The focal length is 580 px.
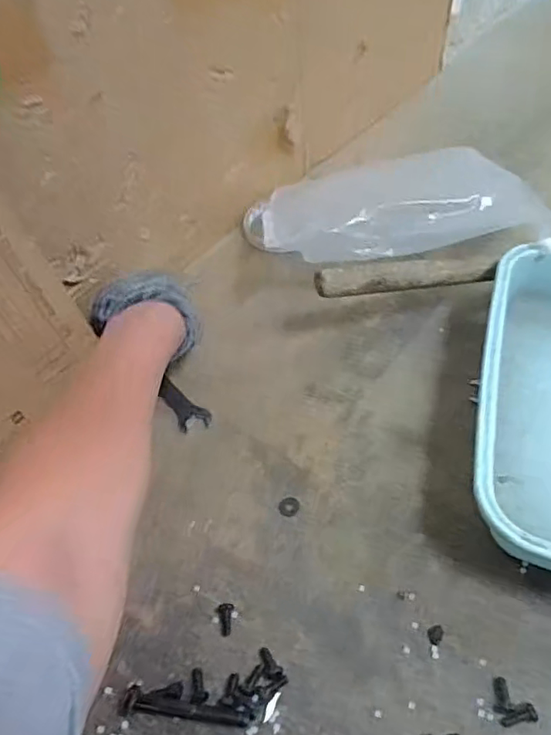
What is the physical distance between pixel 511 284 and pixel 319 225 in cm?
20.0

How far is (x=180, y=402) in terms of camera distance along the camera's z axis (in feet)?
1.661

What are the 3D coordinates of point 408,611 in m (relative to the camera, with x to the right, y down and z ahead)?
(0.090, 0.165, 0.375)

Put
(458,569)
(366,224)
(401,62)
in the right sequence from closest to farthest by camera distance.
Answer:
1. (458,569)
2. (366,224)
3. (401,62)

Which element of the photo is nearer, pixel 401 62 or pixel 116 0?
pixel 116 0

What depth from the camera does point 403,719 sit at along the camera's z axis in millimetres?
332

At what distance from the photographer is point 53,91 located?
46.1 centimetres

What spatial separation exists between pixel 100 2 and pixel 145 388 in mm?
311

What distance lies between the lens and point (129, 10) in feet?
1.643

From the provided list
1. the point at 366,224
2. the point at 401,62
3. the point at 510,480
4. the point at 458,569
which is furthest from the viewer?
the point at 401,62

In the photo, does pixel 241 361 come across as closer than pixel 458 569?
No

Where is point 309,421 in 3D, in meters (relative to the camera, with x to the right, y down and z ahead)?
(0.029, 0.047, 0.492)

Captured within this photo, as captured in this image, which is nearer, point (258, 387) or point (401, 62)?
point (258, 387)

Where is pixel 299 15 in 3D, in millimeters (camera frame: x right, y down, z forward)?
(27, -369, 638)

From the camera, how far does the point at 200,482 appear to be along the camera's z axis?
461 mm

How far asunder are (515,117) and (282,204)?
536 mm

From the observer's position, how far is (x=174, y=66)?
1.820 ft

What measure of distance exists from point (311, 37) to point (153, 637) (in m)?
0.625

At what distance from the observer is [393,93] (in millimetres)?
868

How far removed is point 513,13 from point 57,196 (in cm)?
95.5

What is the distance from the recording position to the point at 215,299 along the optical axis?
0.587 m

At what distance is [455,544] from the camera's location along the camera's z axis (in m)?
0.401

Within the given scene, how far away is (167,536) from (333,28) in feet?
1.975
